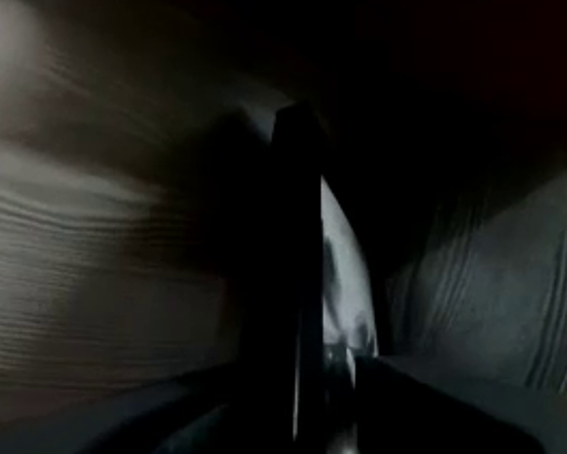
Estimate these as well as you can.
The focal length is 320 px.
Looking at the spot at <501, 260> and the spot at <28, 125>, what sits nearer the lens is the spot at <28, 125>.
Along the camera's viewing axis, the spot at <103, 76> is 109 millimetres out.
Along the camera's viewing axis, the spot at <65, 178> is 109 millimetres out.
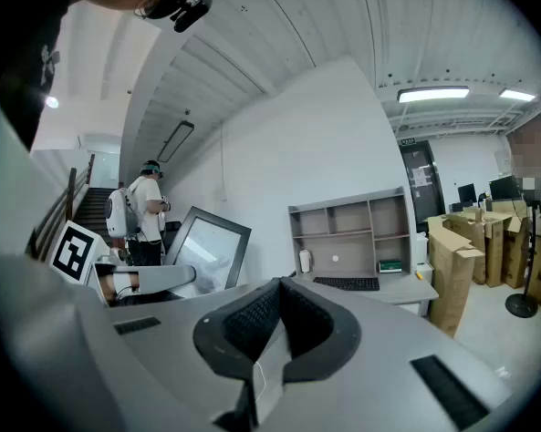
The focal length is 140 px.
Looking at the spot at <193, 146> and the spot at <247, 270>, what sits nearer the lens is the spot at <247, 270>.
Along the camera's viewing axis, the spot at <189, 138> is 2129 millimetres out.
Along the camera's viewing axis, the spot at <343, 171> is 1010 millimetres out.
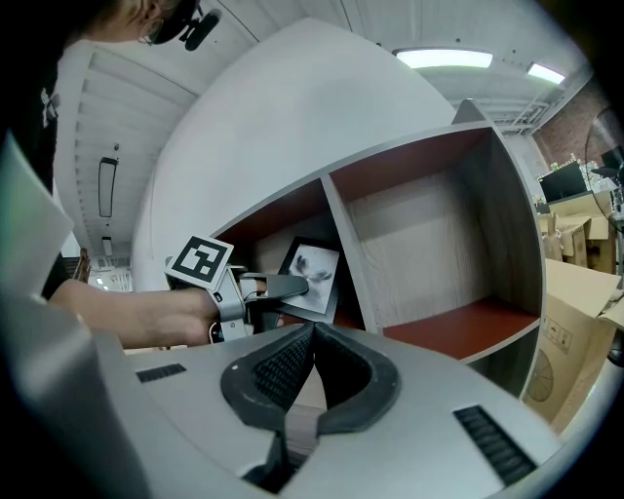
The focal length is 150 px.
Looking at the spot at <213, 169> and the spot at <408, 239>, what sits nearer the lens is the spot at <408, 239>.
Along the camera's viewing axis, the spot at <349, 118> is 289 millimetres out.
Along the camera's viewing axis, the spot at <428, 228> is 232 millimetres out.
